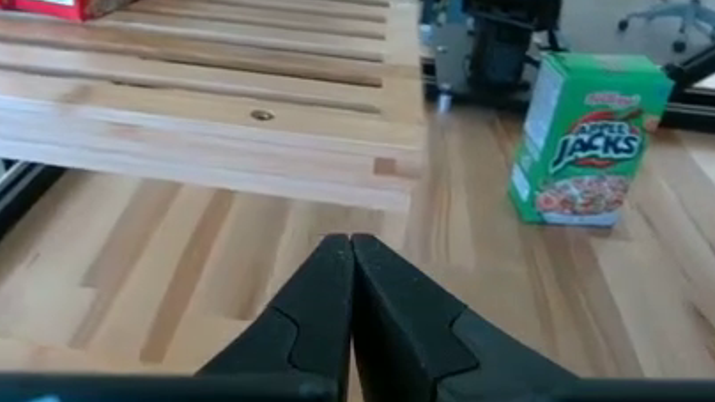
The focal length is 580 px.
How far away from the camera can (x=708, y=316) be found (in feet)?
1.283

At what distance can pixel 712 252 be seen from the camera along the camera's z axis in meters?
0.447

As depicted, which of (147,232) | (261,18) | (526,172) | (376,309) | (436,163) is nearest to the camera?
(376,309)

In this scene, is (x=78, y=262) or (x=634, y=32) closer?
(x=78, y=262)

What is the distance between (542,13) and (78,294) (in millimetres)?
467

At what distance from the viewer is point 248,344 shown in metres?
0.064

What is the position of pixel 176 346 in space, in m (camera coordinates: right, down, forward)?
(-0.102, 0.081, 0.319)

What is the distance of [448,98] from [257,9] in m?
0.337

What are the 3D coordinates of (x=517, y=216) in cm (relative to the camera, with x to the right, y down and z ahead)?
(12.2, 1.1, 45.8)

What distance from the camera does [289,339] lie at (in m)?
0.066

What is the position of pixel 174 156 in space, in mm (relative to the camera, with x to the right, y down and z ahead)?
(-65, -16, 198)

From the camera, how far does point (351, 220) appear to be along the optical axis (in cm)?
43.1

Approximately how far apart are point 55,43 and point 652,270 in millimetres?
402

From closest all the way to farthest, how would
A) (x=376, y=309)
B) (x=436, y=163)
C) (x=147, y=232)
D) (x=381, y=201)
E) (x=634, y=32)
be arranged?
(x=376, y=309), (x=381, y=201), (x=147, y=232), (x=436, y=163), (x=634, y=32)

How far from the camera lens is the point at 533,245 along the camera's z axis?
0.431 metres

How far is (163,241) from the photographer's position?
388mm

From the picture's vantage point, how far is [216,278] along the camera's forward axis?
366 mm

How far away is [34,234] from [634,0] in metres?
4.461

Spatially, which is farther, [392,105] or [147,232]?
[147,232]

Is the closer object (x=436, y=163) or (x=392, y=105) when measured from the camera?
(x=392, y=105)

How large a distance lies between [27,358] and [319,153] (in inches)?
8.50

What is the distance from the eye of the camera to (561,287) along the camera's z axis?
397 millimetres

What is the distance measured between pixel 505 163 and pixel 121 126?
39.3 centimetres
